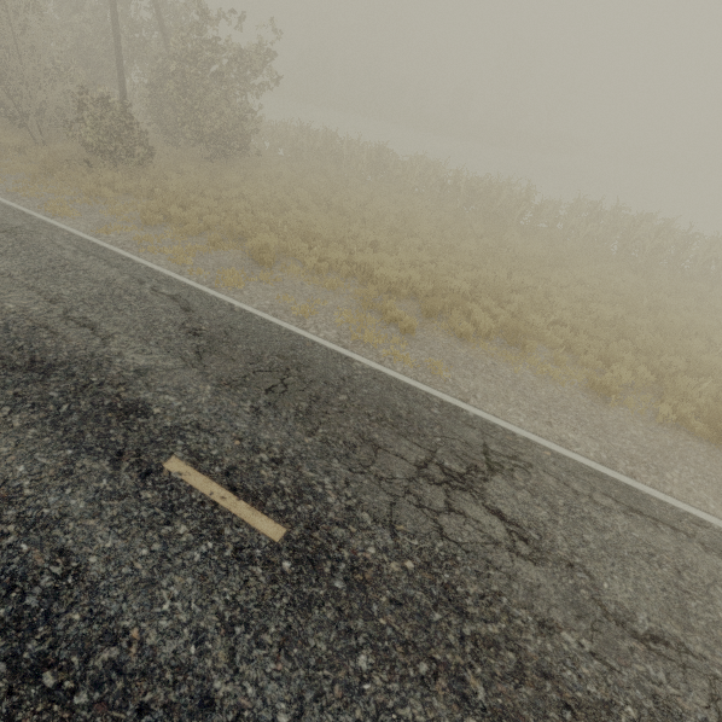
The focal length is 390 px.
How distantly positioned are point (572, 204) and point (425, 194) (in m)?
6.83

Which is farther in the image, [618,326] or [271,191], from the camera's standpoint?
[271,191]

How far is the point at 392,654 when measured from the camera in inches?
144

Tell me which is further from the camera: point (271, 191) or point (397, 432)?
point (271, 191)

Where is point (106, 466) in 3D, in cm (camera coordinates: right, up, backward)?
(-307, -127, -465)

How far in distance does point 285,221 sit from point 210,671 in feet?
39.6

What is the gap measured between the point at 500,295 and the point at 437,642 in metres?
8.77

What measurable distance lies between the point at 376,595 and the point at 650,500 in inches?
176

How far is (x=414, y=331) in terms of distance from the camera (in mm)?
8497

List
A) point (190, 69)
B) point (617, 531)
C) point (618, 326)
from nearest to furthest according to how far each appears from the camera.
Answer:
point (617, 531), point (618, 326), point (190, 69)

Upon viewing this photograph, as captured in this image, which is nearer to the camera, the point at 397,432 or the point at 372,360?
the point at 397,432

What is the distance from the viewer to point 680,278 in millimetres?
13791

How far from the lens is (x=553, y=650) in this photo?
3.91m

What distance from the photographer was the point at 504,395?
747cm

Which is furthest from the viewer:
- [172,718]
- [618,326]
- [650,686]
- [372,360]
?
[618,326]

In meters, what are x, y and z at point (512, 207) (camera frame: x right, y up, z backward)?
(6.37, 6.49, -16.23)

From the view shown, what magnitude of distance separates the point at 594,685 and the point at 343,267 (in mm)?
8994

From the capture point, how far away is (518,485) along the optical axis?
5.51m

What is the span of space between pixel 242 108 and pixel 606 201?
25593 mm

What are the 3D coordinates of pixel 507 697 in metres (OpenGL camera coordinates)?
(1.31, -3.01, -3.54)

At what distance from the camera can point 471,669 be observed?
366 cm

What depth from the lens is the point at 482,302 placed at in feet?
33.0
